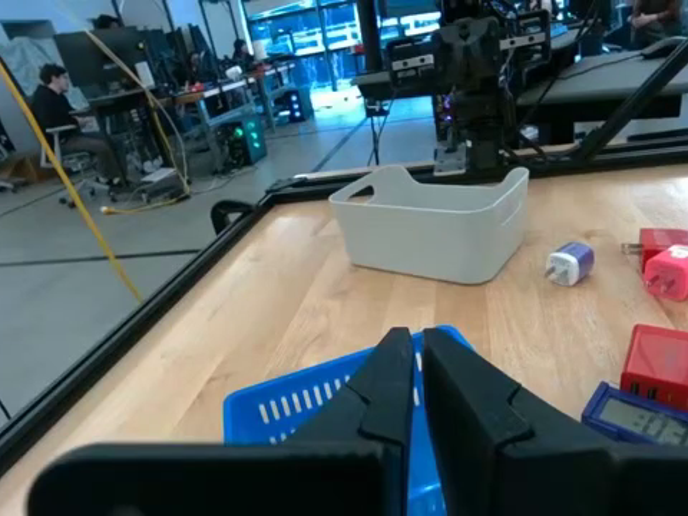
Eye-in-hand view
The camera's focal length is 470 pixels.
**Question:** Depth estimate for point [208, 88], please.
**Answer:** The depth is 426.6cm.

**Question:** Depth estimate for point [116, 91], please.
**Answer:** The depth is 385.1cm.

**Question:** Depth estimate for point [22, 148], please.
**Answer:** The depth is 506.7cm.

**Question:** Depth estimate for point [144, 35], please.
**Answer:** The depth is 391.5cm.

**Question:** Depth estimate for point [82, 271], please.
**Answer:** The depth is 315.7cm.

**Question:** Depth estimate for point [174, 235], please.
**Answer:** The depth is 343.5cm.

